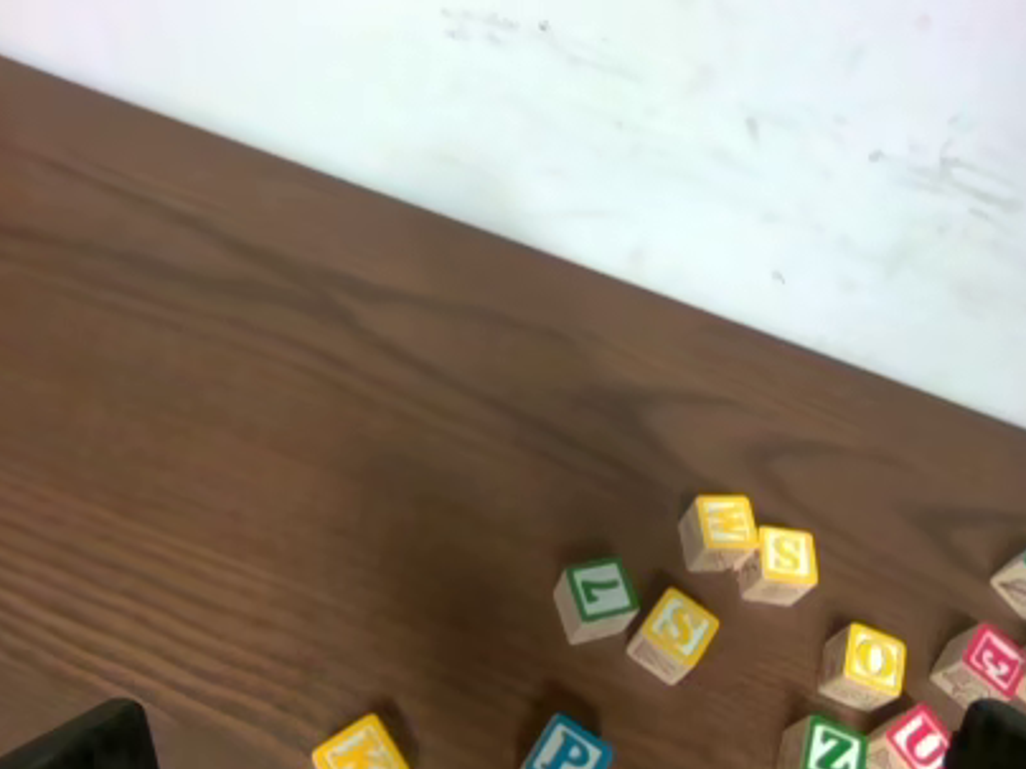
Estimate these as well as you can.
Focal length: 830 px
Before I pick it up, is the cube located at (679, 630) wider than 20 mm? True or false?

True.

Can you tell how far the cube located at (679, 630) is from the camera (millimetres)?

396 mm.

